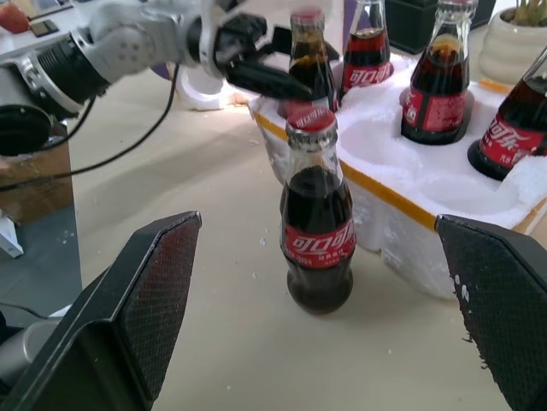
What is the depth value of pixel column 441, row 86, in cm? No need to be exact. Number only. 28
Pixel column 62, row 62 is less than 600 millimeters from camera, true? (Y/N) Y.
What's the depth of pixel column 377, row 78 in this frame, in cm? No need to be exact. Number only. 36
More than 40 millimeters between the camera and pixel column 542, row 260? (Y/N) Y.
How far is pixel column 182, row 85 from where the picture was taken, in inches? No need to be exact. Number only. 20
